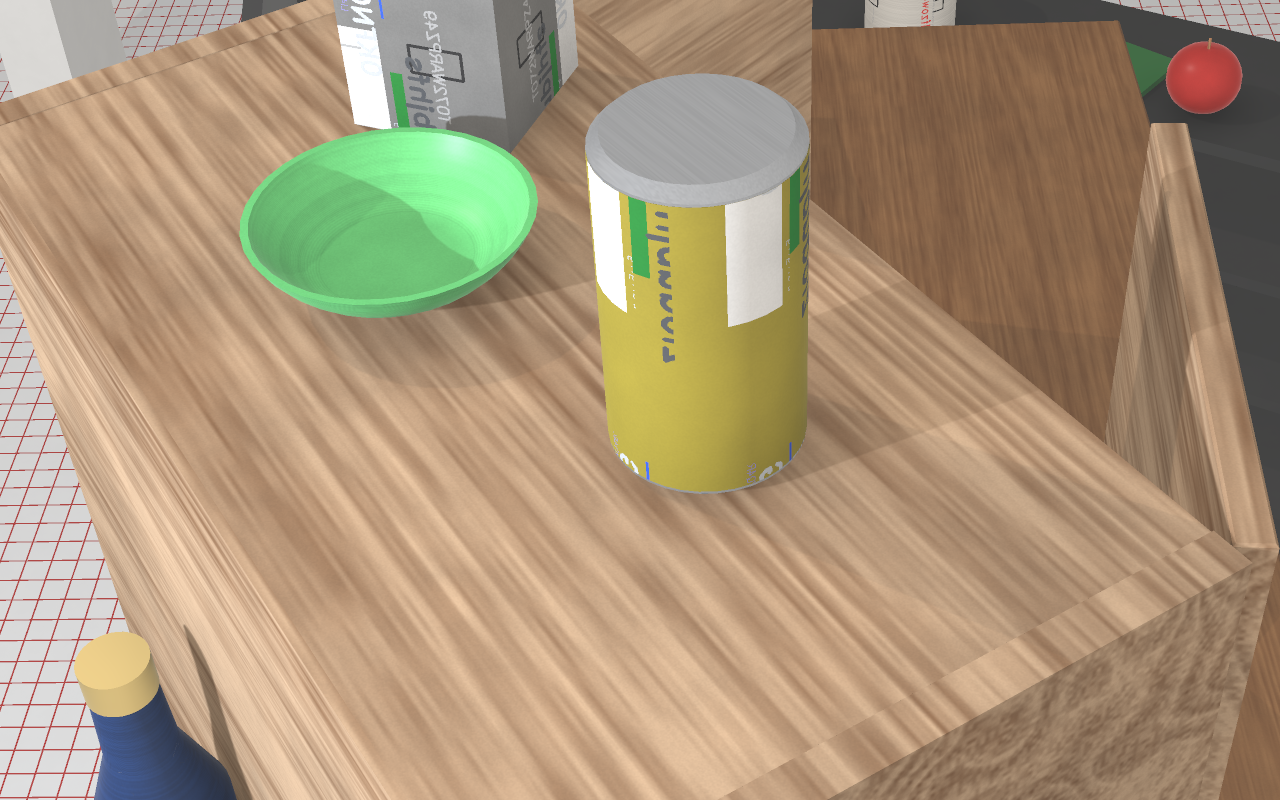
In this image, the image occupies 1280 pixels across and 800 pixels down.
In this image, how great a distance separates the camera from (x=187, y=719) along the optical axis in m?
0.938

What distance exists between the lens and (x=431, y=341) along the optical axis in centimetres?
69.3

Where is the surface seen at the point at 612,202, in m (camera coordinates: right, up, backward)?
(-0.008, 0.057, -0.560)

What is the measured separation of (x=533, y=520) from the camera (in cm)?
62.3

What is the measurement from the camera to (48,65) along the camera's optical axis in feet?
9.514

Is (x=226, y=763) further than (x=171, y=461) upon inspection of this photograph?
Yes

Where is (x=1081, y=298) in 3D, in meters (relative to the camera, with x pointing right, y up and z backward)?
(0.289, 0.066, -1.271)

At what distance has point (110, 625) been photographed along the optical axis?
2.278 m

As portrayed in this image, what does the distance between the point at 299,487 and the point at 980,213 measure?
80.3 cm

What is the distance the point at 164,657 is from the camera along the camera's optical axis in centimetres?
92.0

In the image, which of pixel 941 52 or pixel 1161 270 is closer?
pixel 1161 270

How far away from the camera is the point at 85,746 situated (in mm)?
2145

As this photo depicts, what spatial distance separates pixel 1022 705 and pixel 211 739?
444 mm

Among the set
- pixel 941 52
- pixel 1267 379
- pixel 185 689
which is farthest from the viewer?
pixel 1267 379

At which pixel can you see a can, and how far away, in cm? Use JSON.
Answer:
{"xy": [702, 279], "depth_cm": 56.4}

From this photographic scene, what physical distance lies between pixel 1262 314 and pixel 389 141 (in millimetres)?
1409

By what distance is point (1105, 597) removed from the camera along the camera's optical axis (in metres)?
0.586

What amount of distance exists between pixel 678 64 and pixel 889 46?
0.502 m
